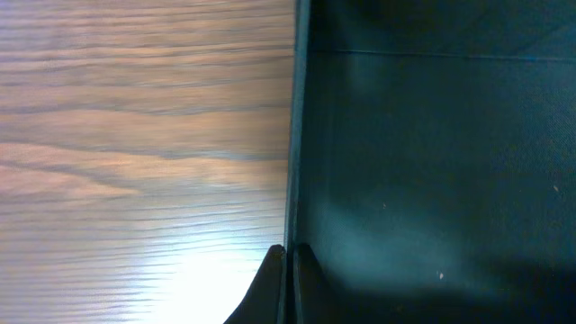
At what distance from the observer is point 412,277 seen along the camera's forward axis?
6.40 inches

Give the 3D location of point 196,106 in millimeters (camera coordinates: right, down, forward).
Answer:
(-53, -32, 174)

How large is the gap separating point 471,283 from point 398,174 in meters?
0.07

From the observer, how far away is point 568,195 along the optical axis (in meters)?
0.16

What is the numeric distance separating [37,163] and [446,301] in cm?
25.3

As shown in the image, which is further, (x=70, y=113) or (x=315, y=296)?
(x=70, y=113)

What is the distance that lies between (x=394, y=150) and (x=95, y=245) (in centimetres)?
18.2

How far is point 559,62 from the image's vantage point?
163mm

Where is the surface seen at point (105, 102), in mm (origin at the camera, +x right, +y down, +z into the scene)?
(-109, -35, 176)

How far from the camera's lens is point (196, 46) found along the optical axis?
0.18 meters

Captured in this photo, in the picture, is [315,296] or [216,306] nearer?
[315,296]

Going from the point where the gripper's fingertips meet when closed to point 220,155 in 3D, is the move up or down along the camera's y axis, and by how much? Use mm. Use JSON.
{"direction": "up", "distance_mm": 38}

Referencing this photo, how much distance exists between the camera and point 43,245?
0.17 metres

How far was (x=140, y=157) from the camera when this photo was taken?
0.17m

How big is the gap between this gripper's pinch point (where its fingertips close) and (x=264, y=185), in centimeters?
7.9

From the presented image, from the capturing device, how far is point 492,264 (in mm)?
162

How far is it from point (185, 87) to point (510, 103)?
7.39 inches

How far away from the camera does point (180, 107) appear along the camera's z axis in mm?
174

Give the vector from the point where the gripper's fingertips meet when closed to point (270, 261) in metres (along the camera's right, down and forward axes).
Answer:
(-0.004, -0.006, -0.012)

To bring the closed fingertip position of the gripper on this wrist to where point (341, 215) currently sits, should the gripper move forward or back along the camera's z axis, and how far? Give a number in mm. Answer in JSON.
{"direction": "forward", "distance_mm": 70}

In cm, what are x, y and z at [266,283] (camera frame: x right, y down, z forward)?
(-0.4, 3.0, 7.0)

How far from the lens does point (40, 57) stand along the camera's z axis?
179 millimetres

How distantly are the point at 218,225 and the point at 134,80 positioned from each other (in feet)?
0.33

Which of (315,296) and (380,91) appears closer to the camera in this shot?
(315,296)

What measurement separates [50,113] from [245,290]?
0.520 ft
